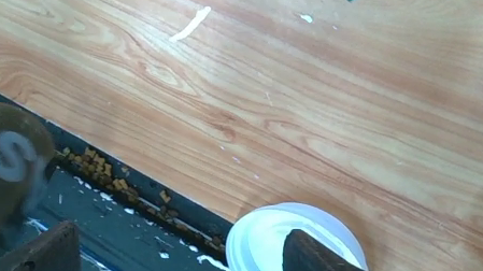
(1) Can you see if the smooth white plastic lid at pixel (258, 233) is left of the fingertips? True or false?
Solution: false
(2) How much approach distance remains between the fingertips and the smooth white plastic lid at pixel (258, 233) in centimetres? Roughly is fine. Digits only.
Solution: 7
